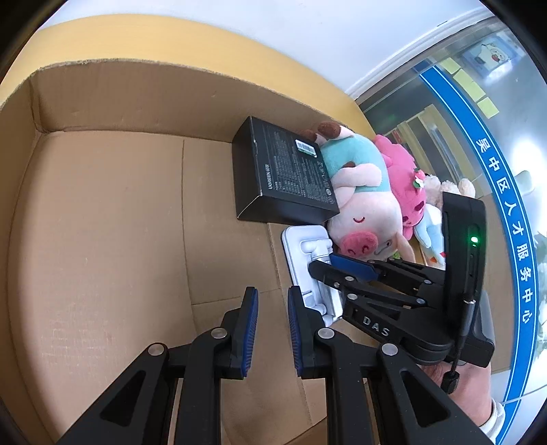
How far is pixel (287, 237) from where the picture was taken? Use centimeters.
21.1 cm
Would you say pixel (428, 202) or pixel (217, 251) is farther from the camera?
pixel (428, 202)
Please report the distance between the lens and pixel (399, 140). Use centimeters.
71.4 cm
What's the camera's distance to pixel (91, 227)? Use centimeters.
11.9 cm
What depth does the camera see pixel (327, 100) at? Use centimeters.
50.8 cm
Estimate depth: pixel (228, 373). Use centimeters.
6.4 cm
